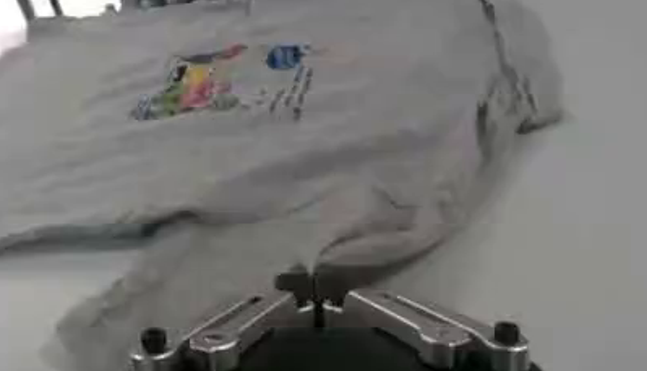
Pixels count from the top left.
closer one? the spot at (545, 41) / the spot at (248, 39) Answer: the spot at (545, 41)
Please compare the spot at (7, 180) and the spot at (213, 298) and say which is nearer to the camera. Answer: the spot at (213, 298)
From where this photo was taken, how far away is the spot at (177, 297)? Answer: about 263 mm
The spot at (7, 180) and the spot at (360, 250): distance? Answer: about 282 mm
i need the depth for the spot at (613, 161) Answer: about 307 mm
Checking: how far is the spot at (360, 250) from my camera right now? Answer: about 270 mm
